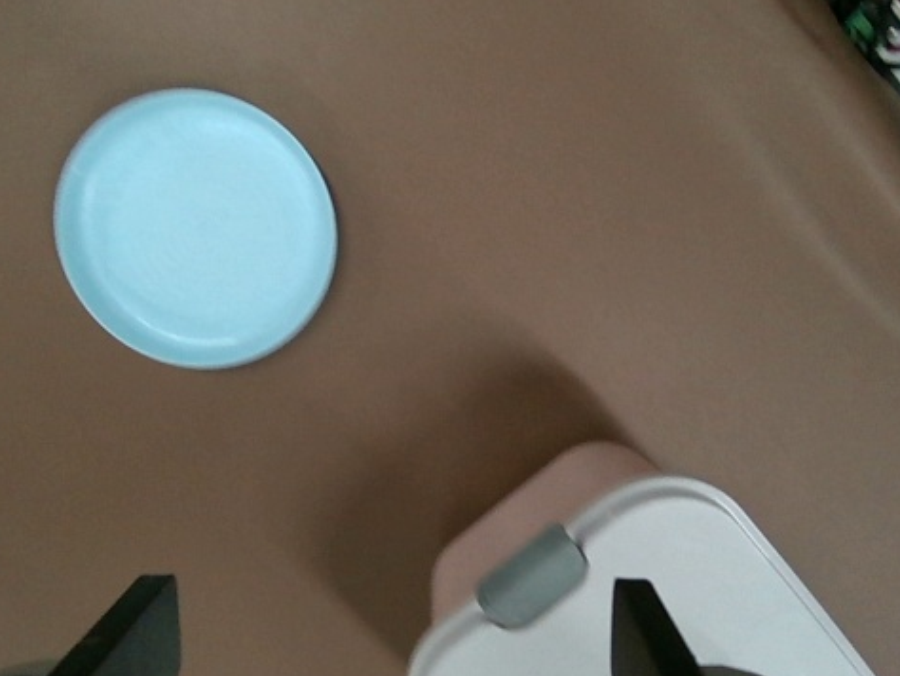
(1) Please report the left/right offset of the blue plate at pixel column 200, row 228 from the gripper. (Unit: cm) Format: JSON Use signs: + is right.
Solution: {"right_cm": -15.7}
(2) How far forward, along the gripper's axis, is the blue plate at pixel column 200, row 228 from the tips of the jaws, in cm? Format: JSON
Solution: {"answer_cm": 35.5}
